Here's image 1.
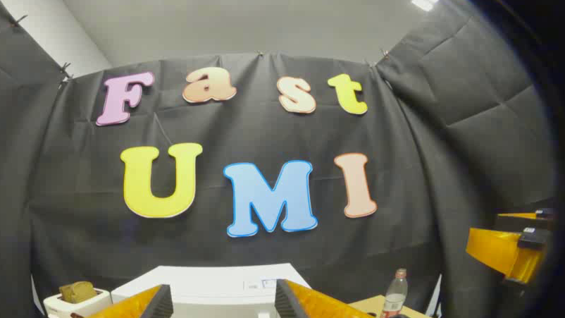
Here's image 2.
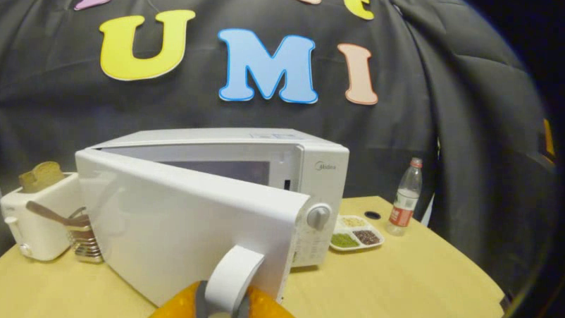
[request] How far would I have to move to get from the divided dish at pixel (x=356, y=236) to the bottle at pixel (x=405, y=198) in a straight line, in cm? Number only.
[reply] 18.3
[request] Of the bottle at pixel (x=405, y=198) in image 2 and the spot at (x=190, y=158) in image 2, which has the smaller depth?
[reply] spot at (x=190, y=158) in image 2
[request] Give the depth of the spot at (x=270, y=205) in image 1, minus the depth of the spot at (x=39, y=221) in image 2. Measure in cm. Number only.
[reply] 64.4
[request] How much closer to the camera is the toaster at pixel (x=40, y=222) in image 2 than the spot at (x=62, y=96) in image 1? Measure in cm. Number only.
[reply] 52.5
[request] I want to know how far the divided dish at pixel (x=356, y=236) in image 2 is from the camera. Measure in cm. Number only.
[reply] 54.9
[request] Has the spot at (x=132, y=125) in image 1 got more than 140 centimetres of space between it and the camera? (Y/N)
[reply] N
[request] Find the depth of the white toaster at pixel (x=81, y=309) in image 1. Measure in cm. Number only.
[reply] 27.2
